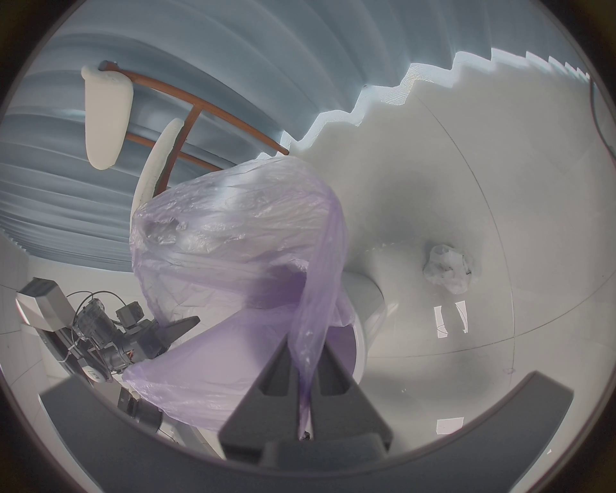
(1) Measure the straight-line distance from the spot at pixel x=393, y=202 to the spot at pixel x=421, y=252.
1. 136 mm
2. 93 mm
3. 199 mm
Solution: 1.
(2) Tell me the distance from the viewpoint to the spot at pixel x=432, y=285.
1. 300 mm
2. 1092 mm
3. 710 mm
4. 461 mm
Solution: 1.
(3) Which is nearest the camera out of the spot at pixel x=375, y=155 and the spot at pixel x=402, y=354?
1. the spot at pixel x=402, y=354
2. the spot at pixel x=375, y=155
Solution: 1.
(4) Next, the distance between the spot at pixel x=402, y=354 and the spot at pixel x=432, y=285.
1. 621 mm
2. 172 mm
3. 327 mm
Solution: 2.
